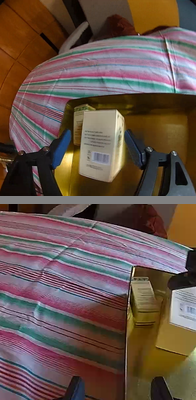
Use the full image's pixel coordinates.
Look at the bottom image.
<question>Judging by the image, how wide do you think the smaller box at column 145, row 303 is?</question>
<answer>0.038 meters</answer>
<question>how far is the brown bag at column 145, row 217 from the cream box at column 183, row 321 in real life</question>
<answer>0.761 meters</answer>
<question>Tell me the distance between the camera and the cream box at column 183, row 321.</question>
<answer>0.234 meters</answer>
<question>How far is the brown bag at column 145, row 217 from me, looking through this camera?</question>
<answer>0.816 meters</answer>
